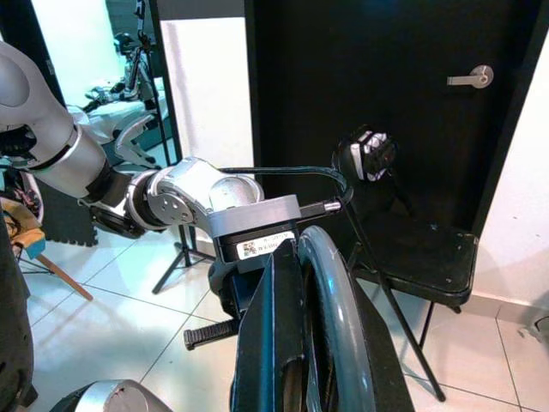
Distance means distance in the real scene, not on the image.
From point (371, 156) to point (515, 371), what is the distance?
804mm

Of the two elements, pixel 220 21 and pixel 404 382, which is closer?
pixel 404 382

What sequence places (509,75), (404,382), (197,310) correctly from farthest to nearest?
1. (197,310)
2. (509,75)
3. (404,382)

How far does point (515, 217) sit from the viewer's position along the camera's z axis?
1.08m

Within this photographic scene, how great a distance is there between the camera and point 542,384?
3.351 feet

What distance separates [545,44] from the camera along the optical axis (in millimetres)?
871

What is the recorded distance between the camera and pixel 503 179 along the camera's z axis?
3.452 feet

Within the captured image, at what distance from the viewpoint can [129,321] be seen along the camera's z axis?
132.5cm

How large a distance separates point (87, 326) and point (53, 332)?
119mm

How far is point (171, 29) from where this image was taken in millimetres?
1158

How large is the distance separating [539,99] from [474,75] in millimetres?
174

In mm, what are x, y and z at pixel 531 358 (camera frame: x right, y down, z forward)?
(816, 497, 1086)

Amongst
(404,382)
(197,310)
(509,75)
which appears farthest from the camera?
(197,310)

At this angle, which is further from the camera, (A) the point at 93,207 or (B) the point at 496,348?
(B) the point at 496,348

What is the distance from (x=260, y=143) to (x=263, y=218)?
1039mm

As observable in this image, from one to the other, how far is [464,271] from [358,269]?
29.8 centimetres

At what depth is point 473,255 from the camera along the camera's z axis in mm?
1032

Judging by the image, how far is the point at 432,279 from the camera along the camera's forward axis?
0.95 metres

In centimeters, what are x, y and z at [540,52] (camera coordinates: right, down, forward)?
(67.5, -37.2, 86.9)

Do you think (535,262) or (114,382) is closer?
(114,382)

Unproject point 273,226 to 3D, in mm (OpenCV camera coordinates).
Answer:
(0, 17, 234)

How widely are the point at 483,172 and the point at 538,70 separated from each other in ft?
1.02

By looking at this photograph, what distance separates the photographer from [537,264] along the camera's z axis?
1.11 meters
